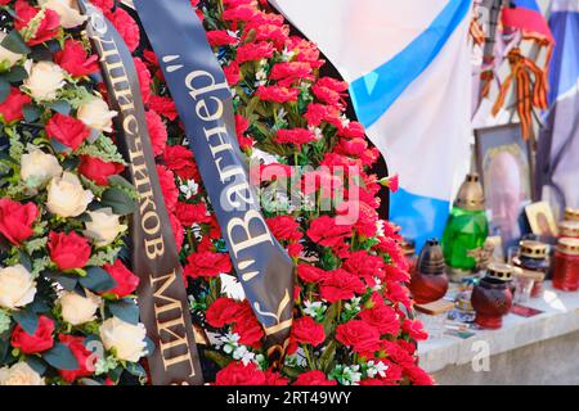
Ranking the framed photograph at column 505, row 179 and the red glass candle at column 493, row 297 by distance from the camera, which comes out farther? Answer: The framed photograph is deeper.
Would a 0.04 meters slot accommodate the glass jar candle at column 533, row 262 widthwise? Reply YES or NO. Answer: NO.
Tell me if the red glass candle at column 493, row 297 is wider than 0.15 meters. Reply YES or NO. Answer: NO.
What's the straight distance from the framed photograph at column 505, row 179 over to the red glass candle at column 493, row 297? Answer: It's about 0.61 meters.
